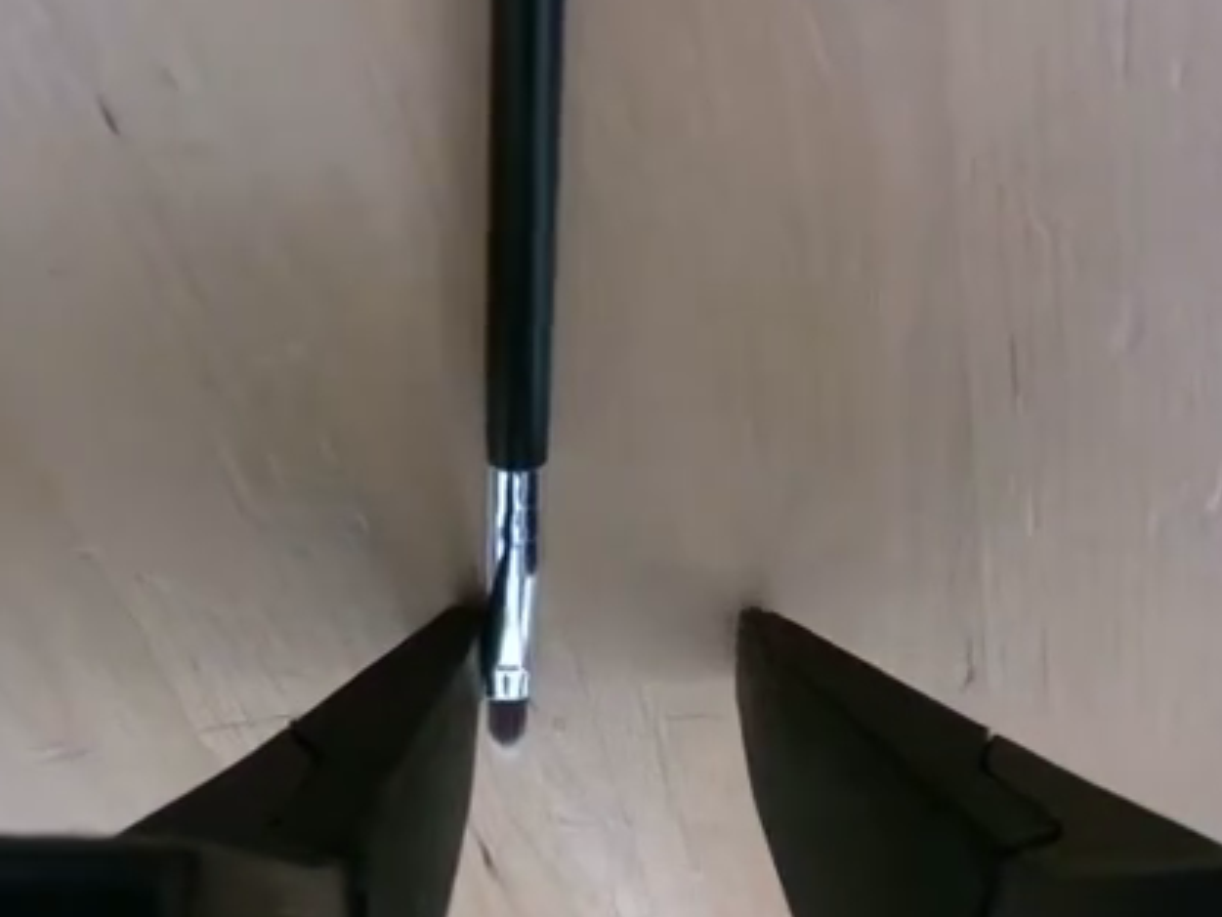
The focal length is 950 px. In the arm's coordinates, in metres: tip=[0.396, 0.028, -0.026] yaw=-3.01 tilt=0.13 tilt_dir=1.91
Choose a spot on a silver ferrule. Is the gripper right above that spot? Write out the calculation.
Silver ferrule: pixel (511, 481)
Going straight down, the gripper lands at: (603, 652)
Offset right in the picture ≈ -0.011 m
Offset up in the picture ≈ 0.031 m
Picture right, in the arm's axes = (cos(yaw), sin(yaw)) = (cos(-3.01), sin(-3.01)) = (-0.991, -0.131)
Picture up, in the arm's axes = (-sin(yaw), cos(yaw)) = (0.131, -0.991)
Move = offset right × picture right + offset up × picture up = -0.011 × (-0.991, -0.131) + 0.031 × (0.131, -0.991) = (0.015, -0.029) m
Goal = tip + move = (0.396, 0.028) + (0.015, -0.029) = (0.411, -0.001) m
Distance to move = √(0.015² + (-0.029)²) = 0.033 m
Lined up (within 0.02 m)? 0.033 ≥ 0.02, so no
